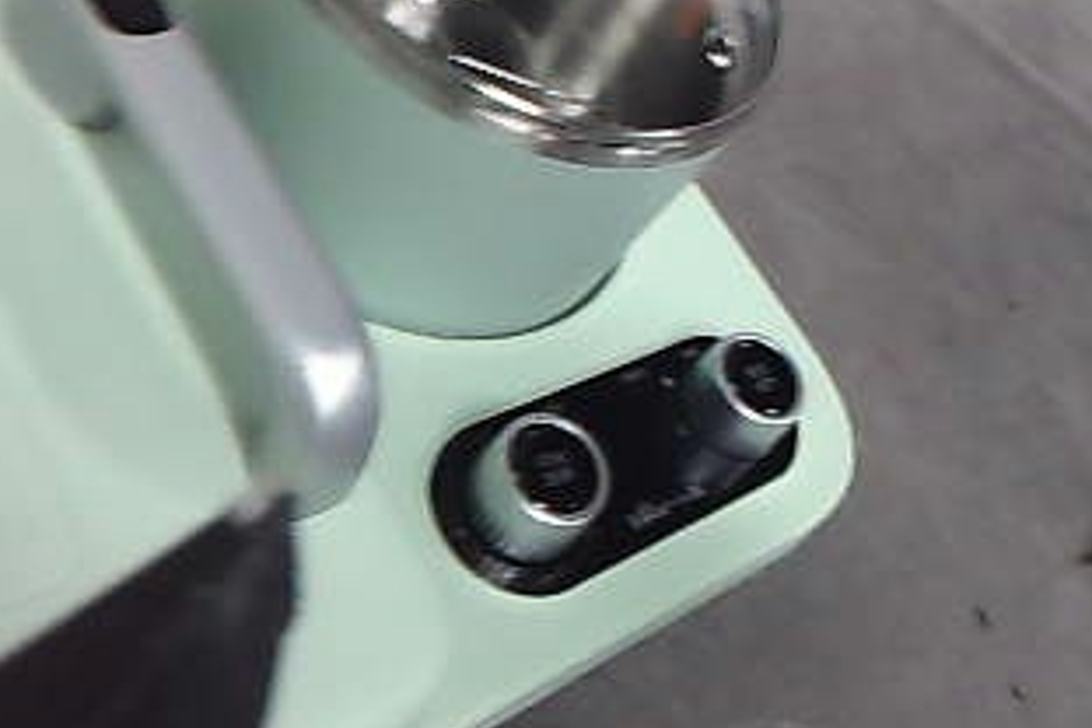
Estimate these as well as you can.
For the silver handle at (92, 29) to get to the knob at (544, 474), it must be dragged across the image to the right.
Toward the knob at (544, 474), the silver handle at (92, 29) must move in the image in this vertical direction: down.
